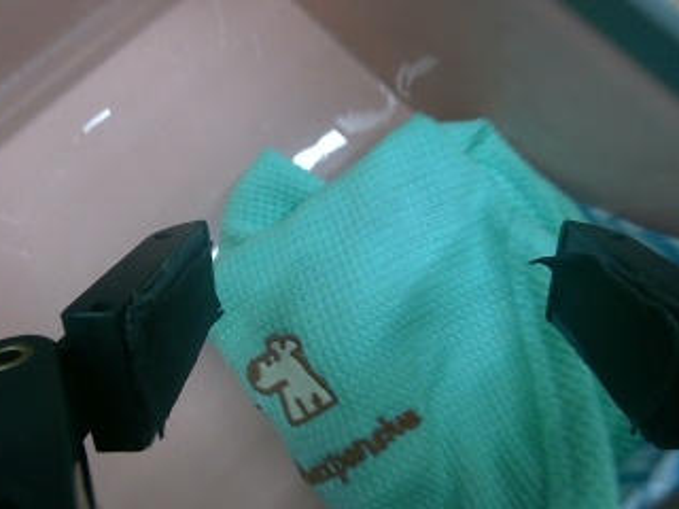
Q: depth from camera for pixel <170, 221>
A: It's about 17.6 cm away.
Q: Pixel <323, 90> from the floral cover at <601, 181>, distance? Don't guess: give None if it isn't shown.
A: None
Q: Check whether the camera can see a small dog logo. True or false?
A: True
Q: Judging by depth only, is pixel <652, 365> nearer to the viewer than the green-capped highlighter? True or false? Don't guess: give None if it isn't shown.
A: None
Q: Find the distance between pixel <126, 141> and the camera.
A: Close to 18.3 cm.
